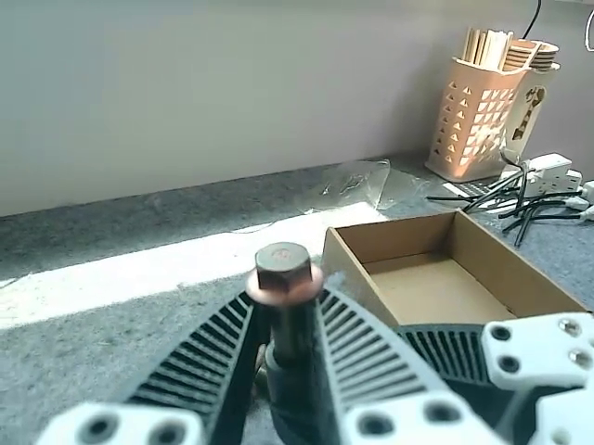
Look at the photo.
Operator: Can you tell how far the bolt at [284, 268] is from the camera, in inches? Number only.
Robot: 4.6
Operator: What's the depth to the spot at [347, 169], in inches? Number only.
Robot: 22.7
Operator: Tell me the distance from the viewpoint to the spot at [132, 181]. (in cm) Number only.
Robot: 49.9
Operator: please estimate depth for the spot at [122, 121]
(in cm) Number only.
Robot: 46.0
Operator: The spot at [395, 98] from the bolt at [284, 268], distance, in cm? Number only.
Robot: 56.2
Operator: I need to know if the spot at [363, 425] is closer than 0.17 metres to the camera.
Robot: yes
